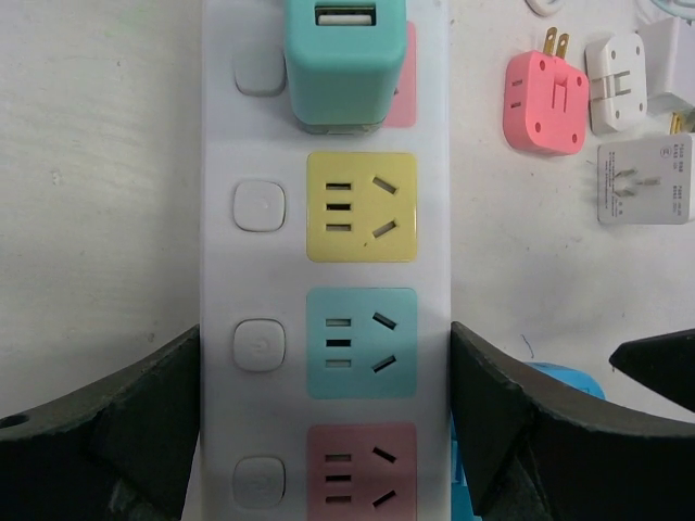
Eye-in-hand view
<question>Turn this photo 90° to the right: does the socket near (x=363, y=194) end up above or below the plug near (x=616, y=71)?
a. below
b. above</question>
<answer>b</answer>
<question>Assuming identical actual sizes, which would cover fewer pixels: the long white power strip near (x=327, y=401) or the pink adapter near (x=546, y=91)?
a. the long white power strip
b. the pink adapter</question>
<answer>b</answer>
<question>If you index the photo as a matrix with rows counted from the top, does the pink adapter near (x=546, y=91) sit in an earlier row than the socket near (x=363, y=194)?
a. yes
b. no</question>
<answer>a</answer>
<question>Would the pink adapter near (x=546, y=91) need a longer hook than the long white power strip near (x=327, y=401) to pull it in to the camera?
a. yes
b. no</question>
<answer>a</answer>
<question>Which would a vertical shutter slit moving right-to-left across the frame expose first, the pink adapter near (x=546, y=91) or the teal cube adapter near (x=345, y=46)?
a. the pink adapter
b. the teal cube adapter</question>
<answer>a</answer>
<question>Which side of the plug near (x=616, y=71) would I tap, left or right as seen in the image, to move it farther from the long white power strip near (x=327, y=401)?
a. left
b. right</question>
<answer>a</answer>
